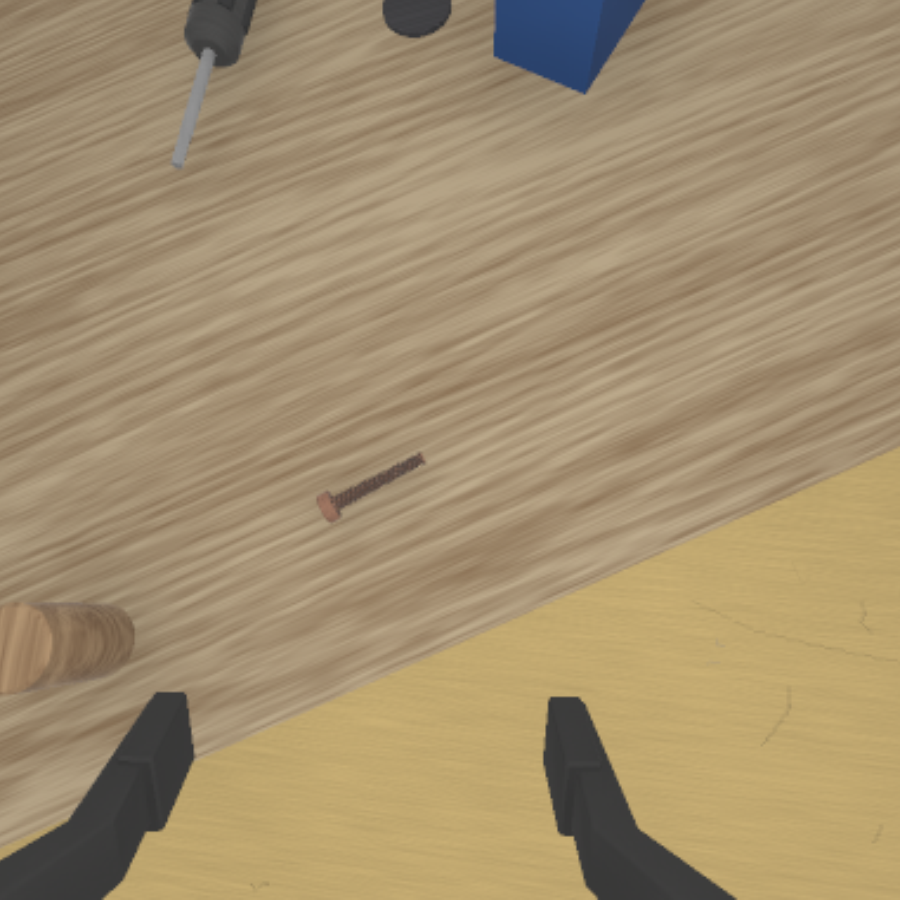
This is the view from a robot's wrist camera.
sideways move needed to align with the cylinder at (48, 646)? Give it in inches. left: 2.5
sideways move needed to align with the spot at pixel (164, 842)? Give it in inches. left: 1.9
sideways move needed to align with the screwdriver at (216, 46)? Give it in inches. left: 2.0
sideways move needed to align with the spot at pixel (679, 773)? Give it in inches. right: 2.6
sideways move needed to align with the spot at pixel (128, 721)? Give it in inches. left: 2.4
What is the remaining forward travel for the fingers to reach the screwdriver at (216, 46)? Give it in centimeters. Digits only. 11.6
